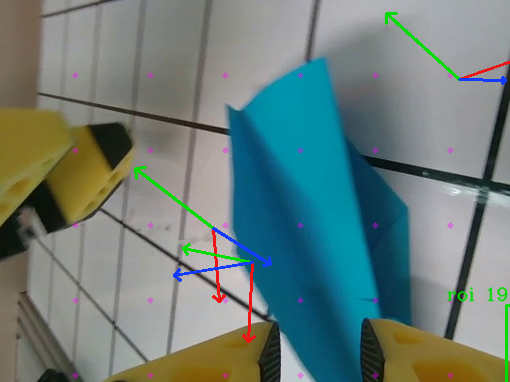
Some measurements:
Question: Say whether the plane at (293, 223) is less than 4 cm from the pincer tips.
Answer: No.

